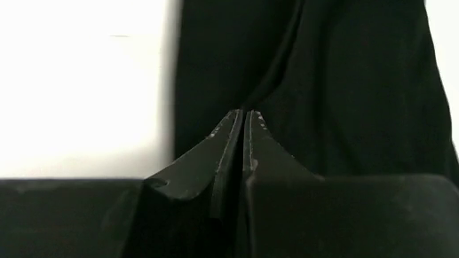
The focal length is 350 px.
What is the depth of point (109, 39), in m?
0.207
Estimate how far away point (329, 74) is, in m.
0.211
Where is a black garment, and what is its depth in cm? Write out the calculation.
Location: (305, 22)
Edges: (180, 38), (431, 38)
Size in the image = 431 - 180 = 251 px
Real size ≈ 16.0 cm
Depth = focal length × real size / size in the image = 350 × 16.0 / 251 = 22.3 cm
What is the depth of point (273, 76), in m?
0.207
